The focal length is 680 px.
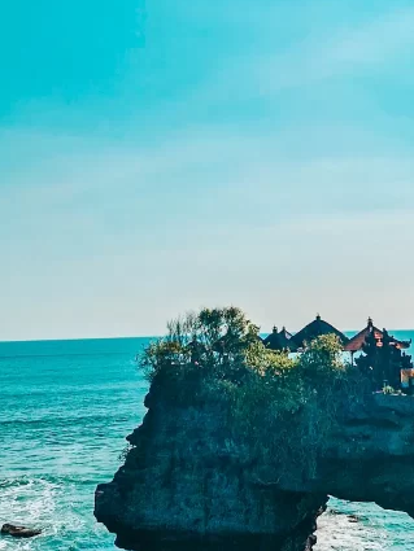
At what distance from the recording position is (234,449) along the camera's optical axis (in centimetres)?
4222

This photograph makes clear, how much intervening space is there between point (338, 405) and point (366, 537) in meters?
14.3

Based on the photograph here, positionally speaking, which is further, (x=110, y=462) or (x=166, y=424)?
(x=110, y=462)

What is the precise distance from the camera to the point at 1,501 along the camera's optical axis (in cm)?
5947

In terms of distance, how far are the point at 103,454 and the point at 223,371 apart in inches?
1433

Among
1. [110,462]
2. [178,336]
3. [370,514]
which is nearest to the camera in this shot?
[178,336]

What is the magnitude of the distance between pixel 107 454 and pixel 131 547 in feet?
103

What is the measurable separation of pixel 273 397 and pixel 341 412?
4.04 m

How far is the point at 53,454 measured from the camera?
3043 inches

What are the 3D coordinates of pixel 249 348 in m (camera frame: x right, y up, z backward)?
(2.92, -4.64, -44.28)

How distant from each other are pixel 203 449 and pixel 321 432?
25.2 ft

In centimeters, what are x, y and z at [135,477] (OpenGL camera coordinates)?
(-403, -1215, -4422)

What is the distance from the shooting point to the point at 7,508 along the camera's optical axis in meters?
57.2

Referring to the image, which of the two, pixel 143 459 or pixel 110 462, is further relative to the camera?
pixel 110 462

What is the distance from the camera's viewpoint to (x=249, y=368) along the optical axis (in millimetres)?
42670

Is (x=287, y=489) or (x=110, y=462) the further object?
(x=110, y=462)

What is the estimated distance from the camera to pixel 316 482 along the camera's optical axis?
40.1 meters

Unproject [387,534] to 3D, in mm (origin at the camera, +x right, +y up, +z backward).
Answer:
(12851, -18069, -49542)

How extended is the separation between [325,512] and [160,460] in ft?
60.1

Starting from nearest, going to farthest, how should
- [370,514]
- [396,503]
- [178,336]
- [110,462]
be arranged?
[396,503] → [178,336] → [370,514] → [110,462]

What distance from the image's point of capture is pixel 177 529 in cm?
4326

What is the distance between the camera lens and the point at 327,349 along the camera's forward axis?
136 ft

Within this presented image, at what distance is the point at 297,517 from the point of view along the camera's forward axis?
42.3m
